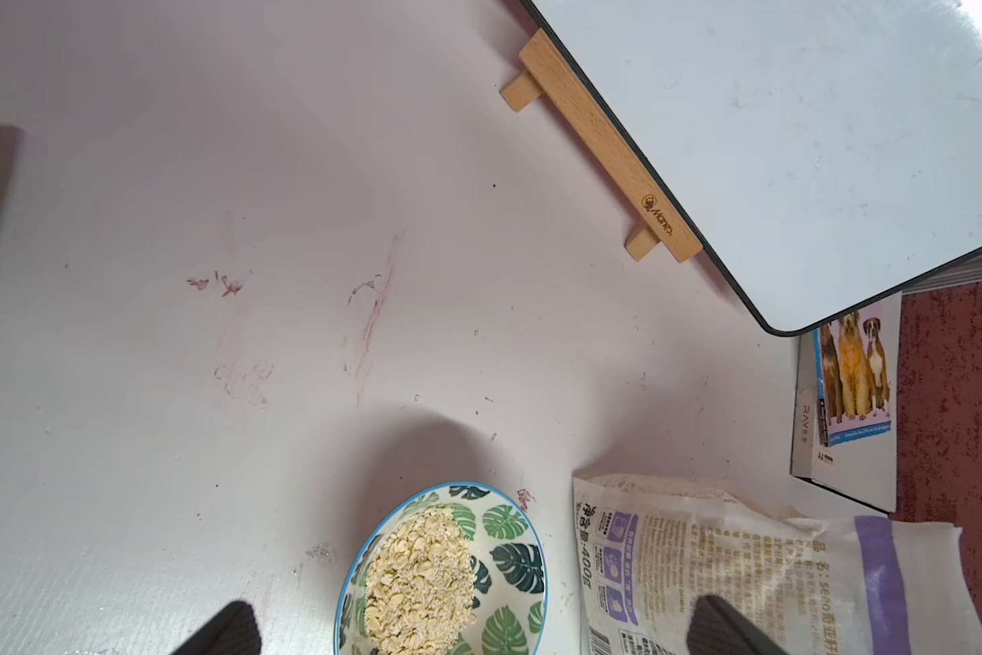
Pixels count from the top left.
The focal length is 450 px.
* **distance, fingertips to the wooden stand @ x=548, y=77:** 0.315 m.
